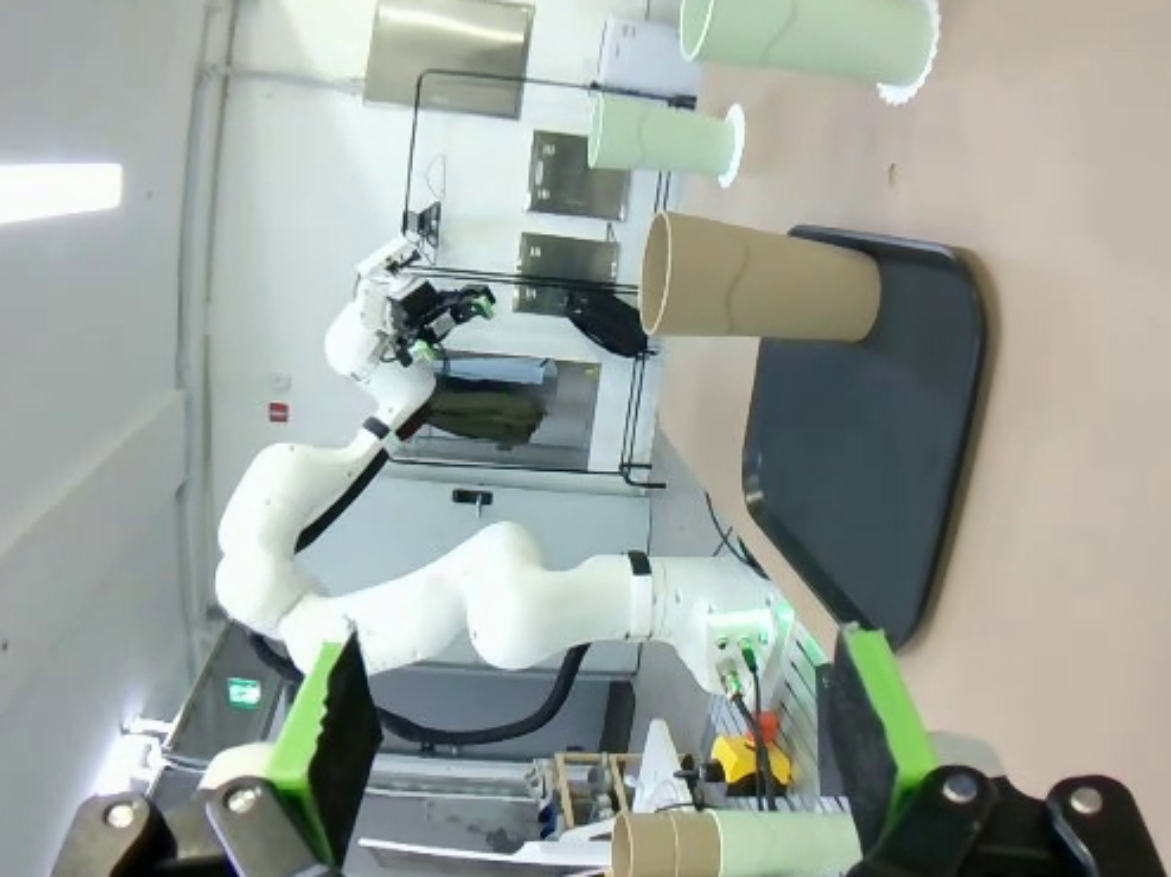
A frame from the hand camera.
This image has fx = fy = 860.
Based on the photo, the length of the brown-tan cup seen at (717, 278) is estimated at 170 mm.
A string stretched from the mint cup seen at (759, 10) to the brown-tan cup seen at (717, 278) would measure 175 mm.
The brown-tan cup seen at (717, 278) measures 69 mm across.
Looking through the camera, the black tray is about 601 mm away.
